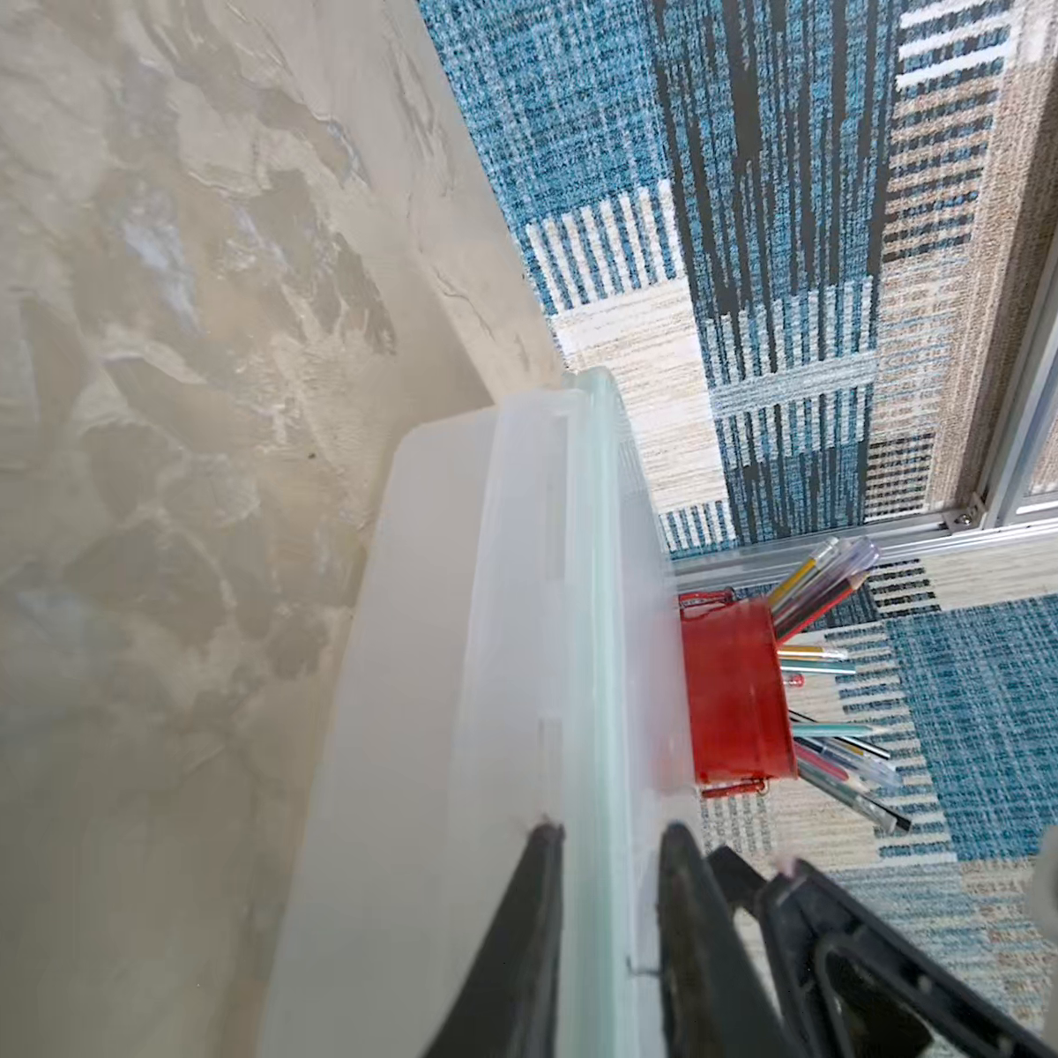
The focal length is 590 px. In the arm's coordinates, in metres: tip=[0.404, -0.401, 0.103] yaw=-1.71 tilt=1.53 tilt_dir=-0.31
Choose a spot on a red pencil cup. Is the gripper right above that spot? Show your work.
Red pencil cup: at (732, 705)
Spot straight below the gripper: (193, 903)
Offset right in the picture ~ 0.162 m
Offset up in the picture ~ 0.137 m
Picture right, in the arm's axes = (cos(yaw), sin(yaw)) = (cos(-1.71), sin(-1.71)) = (-0.139, -0.990)
Picture up, in the arm's axes = (-sin(yaw), cos(yaw)) = (0.990, -0.139)
Move = offset right * picture right + offset up * picture up = 0.162 * (-0.139, -0.990) + 0.137 * (0.990, -0.139) = (0.113, -0.179) m
Target = tip + move = (0.404, -0.401) + (0.113, -0.179) = (0.517, -0.580) m
Distance to move = sqrt(0.113**2 + (-0.179)**2) = 0.212 m
Lined up (within 0.02 m)? 0.212 >= 0.02, so no
